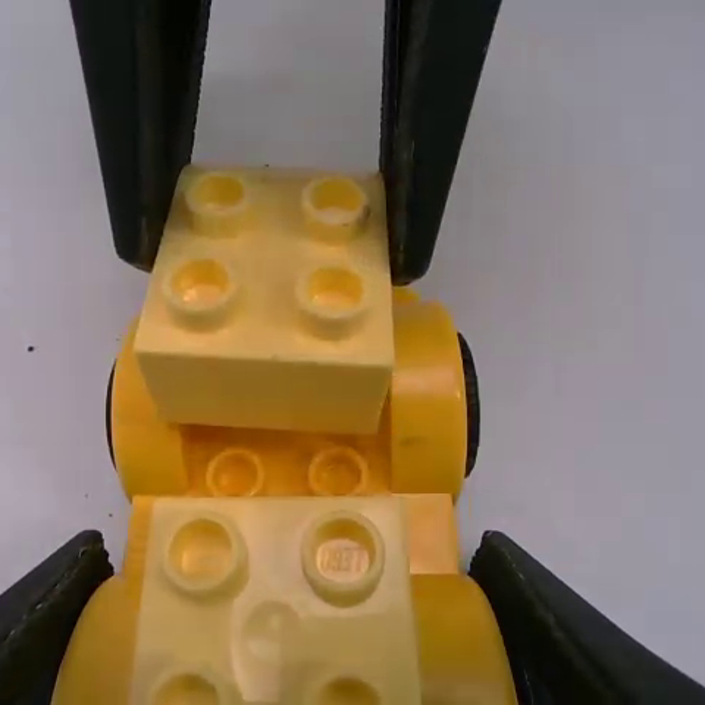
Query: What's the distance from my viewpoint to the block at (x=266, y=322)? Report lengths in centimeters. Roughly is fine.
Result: 7 centimeters
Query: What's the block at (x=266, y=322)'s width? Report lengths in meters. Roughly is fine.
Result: 0.03 meters
